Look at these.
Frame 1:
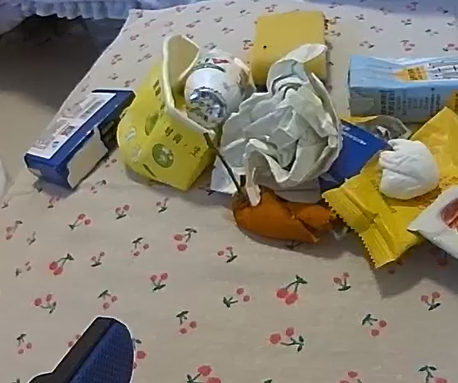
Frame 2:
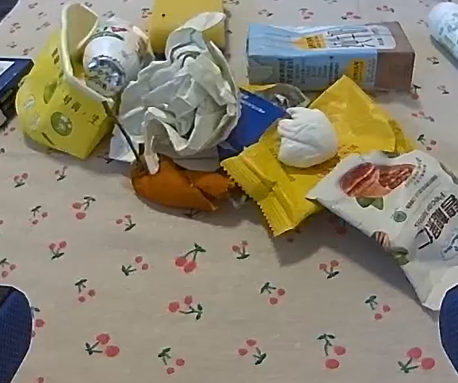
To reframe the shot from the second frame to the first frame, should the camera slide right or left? left
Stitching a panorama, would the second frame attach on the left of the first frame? no
